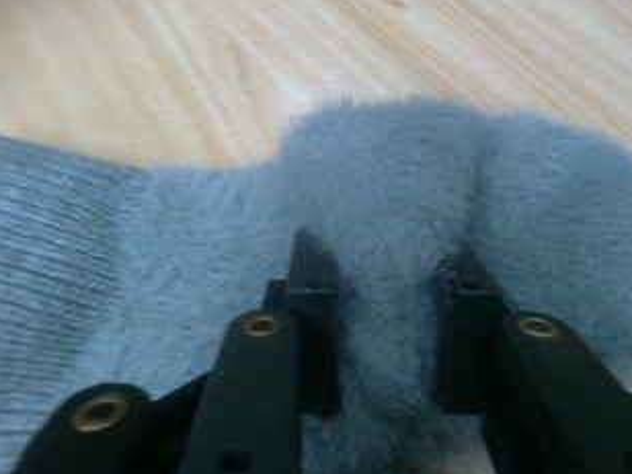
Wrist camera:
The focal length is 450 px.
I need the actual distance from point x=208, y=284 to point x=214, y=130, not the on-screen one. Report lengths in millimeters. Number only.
63

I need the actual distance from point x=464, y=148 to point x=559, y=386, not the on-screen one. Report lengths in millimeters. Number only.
63

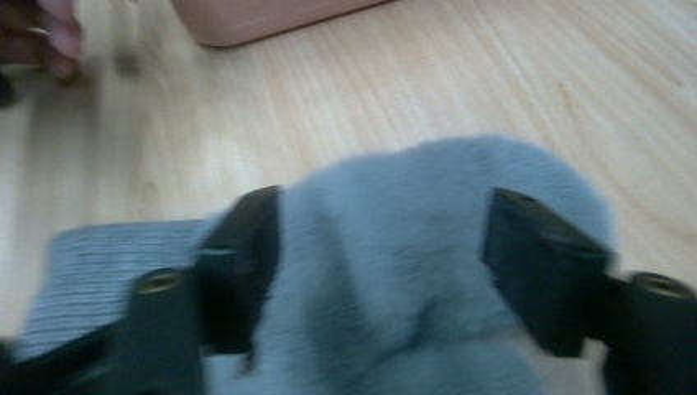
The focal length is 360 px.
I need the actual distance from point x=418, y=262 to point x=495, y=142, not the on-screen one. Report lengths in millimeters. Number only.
76

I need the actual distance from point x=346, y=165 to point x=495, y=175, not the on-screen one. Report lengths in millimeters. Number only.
70

